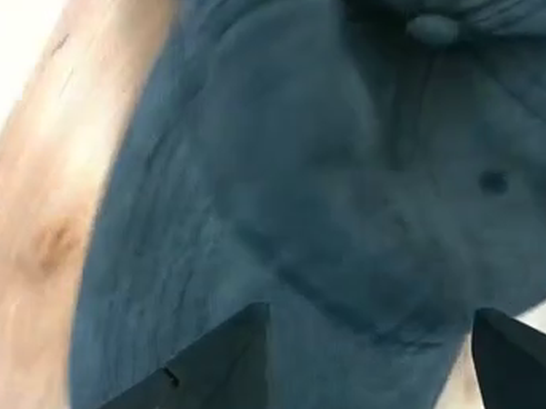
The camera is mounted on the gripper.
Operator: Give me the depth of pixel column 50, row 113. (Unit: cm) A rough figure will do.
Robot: Close to 16cm.
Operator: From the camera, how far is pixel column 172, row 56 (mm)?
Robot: I'd say 165mm.
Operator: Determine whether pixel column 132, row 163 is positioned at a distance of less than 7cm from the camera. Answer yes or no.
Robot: no
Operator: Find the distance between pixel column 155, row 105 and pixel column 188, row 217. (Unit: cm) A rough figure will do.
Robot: Roughly 4cm.
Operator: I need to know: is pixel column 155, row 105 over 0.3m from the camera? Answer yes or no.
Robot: no
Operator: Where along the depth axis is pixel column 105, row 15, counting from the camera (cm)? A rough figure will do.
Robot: It's about 16cm away.
